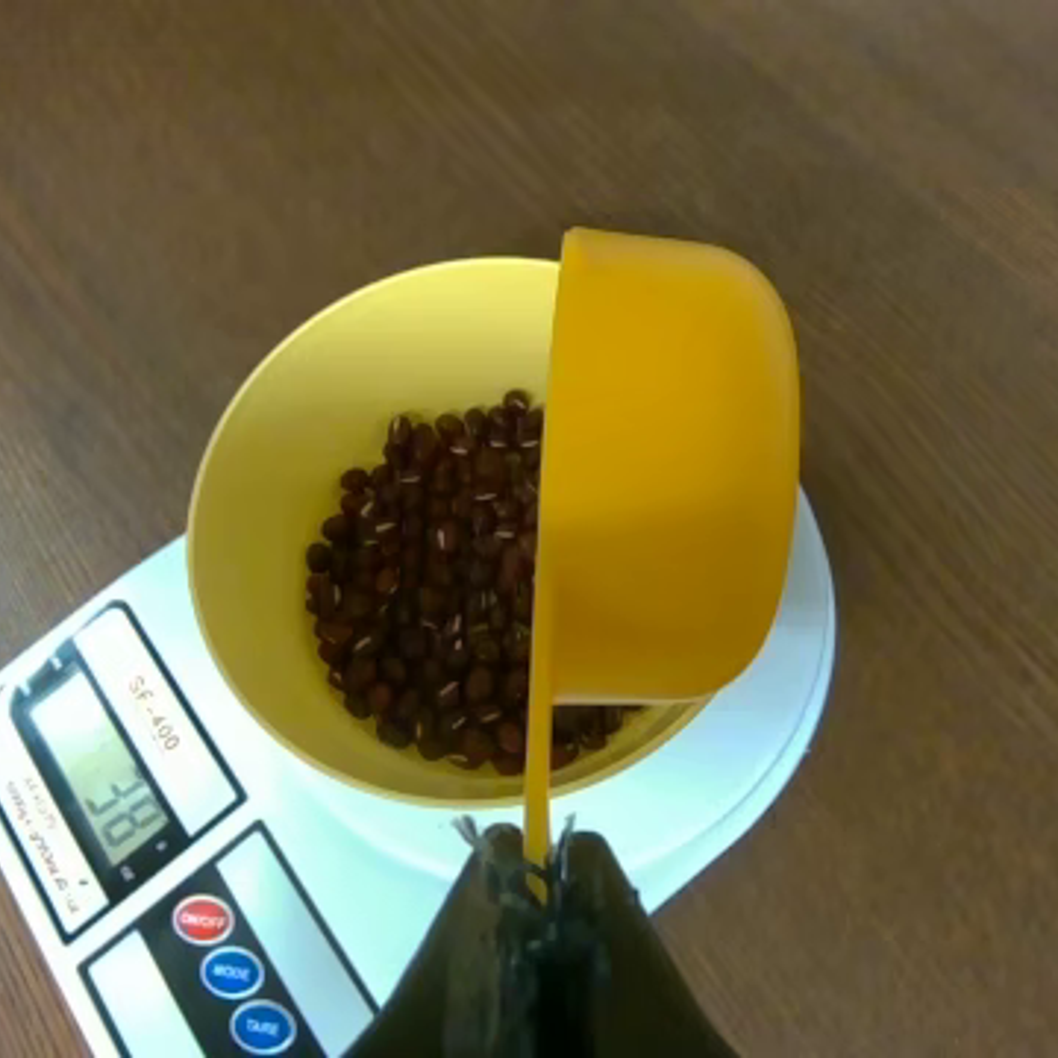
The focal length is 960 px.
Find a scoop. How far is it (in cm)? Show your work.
Position in the image: (671, 407)
Edge pixels: (540, 546), (787, 561)
Span in the image = √((787 - 540)² + (561 - 546)²) = 247 px
Actual span ≈ 2.8 cm
Distance from the camera = focal length × actual span / span in the image = 960 × 2.8 / 247 = 10.9 cm
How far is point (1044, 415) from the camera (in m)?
0.288
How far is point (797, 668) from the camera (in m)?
0.224
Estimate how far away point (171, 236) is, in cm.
33.4
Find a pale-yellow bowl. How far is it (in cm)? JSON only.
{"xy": [430, 339], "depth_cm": 22.7}
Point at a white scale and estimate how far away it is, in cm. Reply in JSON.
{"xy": [227, 883], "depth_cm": 22.7}
